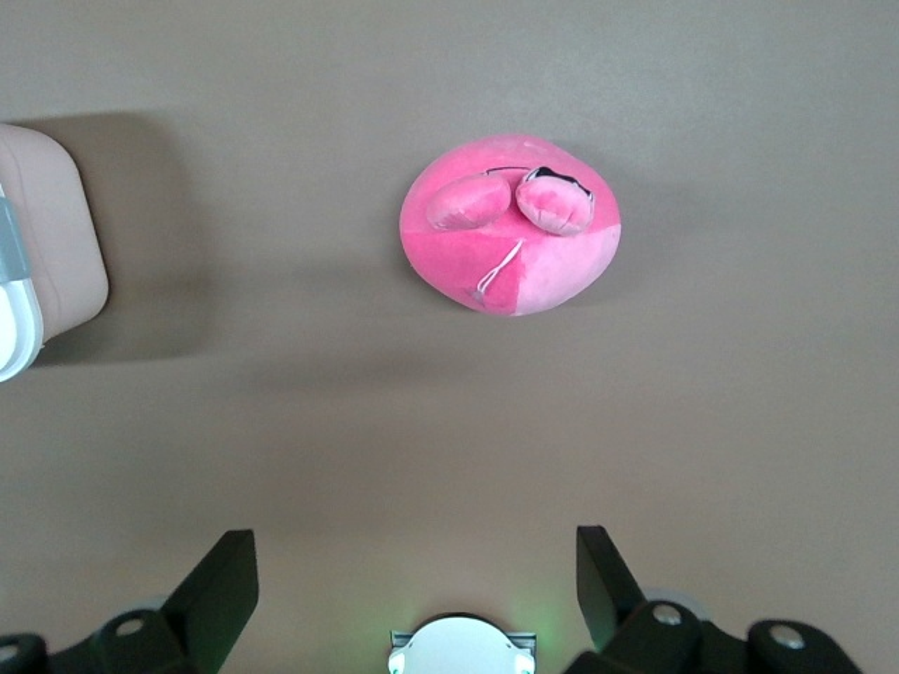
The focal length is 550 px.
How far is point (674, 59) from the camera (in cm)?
48.6
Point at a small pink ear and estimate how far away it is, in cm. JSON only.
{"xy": [469, 202], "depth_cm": 35.3}
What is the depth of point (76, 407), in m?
0.629
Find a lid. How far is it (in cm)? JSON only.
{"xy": [20, 309], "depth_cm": 43.7}
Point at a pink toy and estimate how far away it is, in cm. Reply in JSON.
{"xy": [510, 225], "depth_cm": 39.3}
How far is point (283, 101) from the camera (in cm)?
51.7
